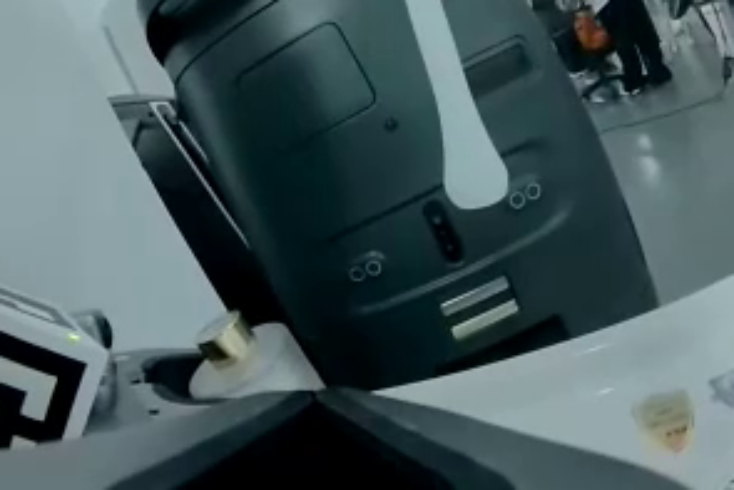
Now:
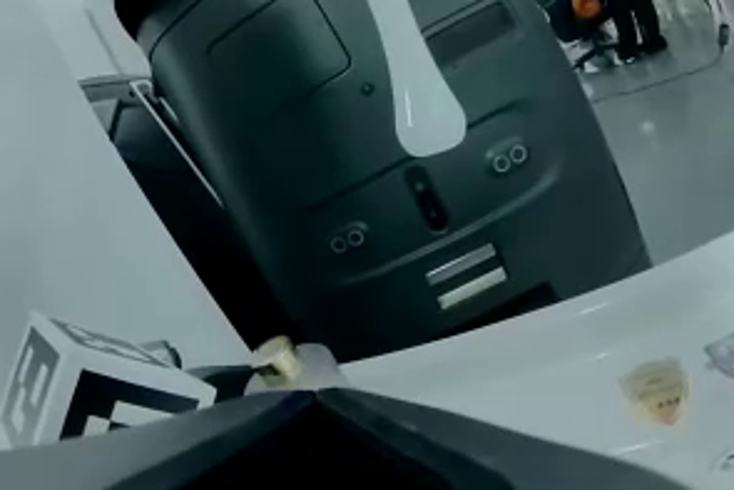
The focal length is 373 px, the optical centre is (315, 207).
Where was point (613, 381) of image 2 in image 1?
[624, 410]
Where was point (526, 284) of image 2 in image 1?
[537, 317]
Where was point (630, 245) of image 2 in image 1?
[638, 279]
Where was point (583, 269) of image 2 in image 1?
[592, 303]
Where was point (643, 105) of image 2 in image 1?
[647, 137]
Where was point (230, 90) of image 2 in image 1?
[256, 120]
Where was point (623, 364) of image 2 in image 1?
[633, 395]
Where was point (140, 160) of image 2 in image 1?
[162, 180]
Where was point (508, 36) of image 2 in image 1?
[526, 77]
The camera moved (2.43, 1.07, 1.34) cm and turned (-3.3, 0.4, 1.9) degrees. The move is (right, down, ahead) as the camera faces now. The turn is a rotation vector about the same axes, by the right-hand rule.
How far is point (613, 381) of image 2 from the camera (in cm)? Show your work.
Match in image 1: (624, 410)
Lens distortion: too large to triangulate
Estimated depth ≈ 17.9 cm
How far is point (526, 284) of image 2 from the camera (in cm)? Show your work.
Match in image 1: (537, 317)
Lens distortion: too large to triangulate
Estimated depth ≈ 47.2 cm
